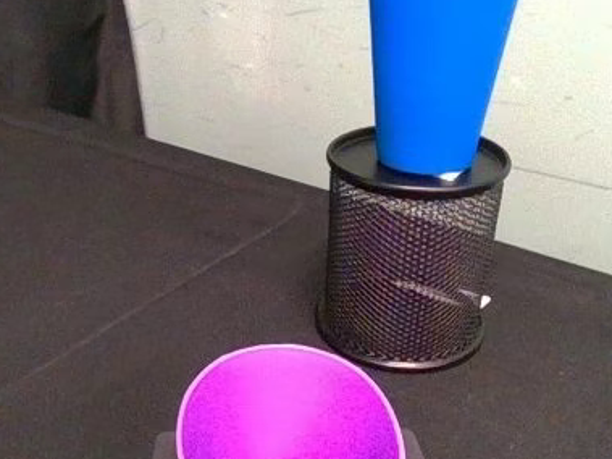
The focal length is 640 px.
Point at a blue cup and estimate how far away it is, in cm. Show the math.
Position in the image: (441, 67)
Opposite edges: (373, 73), (498, 73)
Apparent span = 498 - 373 = 125 px
Real span ≈ 5.1 cm
Distance from the camera = focal length × real span / apparent span = 640 × 5.1 / 125 = 26.1 cm
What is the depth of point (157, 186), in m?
0.52
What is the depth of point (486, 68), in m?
0.26
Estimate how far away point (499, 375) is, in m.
0.31
